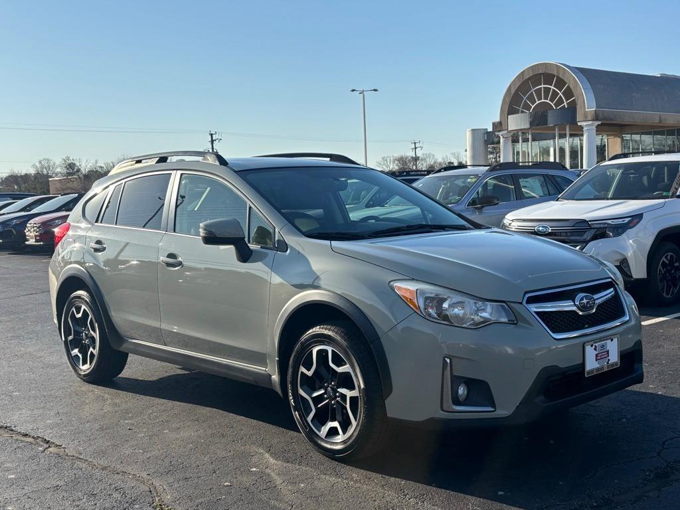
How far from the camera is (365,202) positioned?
538 cm

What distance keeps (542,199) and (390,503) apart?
9799mm

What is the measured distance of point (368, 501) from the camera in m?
3.67

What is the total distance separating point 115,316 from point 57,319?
1.00 meters

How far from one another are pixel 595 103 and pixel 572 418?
34.6 meters

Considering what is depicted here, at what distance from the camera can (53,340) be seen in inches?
317

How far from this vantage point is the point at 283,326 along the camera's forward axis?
14.3ft

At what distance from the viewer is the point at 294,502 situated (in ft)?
12.1

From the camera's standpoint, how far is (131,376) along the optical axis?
6.42m

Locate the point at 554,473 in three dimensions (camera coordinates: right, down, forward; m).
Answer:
(1.11, 1.14, 3.90)

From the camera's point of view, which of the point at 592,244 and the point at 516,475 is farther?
the point at 592,244

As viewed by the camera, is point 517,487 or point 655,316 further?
point 655,316

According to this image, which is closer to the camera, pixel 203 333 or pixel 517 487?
pixel 517 487

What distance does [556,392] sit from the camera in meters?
3.84

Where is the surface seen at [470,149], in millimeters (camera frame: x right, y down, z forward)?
(8910, -7232, 51219)

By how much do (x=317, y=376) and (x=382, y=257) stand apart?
30.7 inches

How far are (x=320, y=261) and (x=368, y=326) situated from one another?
56 cm

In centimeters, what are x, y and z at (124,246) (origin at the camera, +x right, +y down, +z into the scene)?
(-161, -6, 559)

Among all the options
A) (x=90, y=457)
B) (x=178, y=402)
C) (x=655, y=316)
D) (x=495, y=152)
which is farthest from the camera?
(x=495, y=152)

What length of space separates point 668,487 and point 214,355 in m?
2.75

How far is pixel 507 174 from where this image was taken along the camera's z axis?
1254 centimetres

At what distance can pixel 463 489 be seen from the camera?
3.76 meters

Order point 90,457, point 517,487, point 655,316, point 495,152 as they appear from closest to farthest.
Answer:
point 517,487 → point 90,457 → point 655,316 → point 495,152
